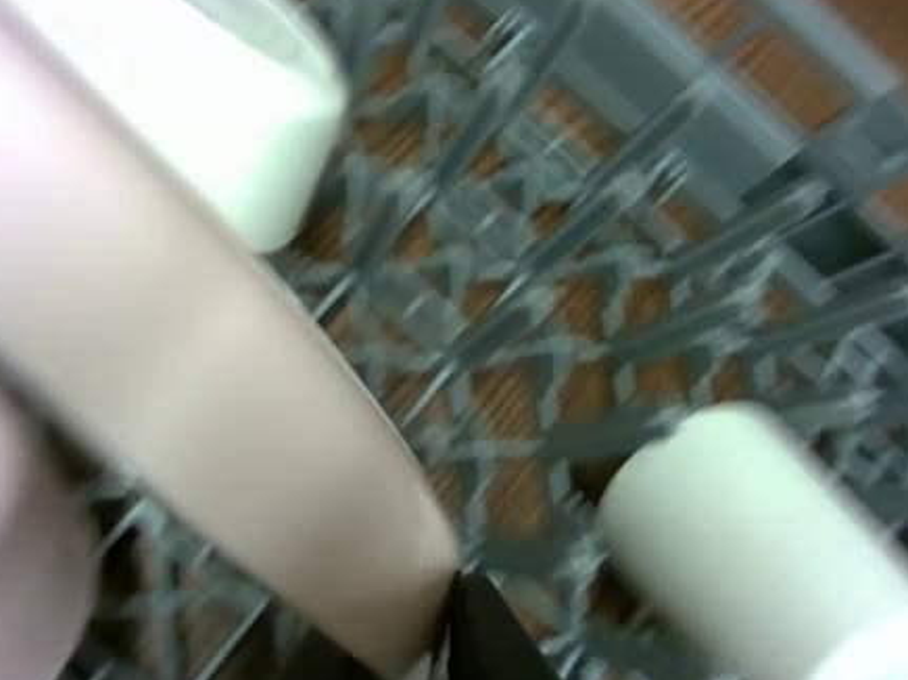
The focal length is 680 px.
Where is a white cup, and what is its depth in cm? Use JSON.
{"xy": [777, 553], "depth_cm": 18.8}
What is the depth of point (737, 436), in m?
0.220
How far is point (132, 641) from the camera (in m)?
0.222
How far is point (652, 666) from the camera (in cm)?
21.0
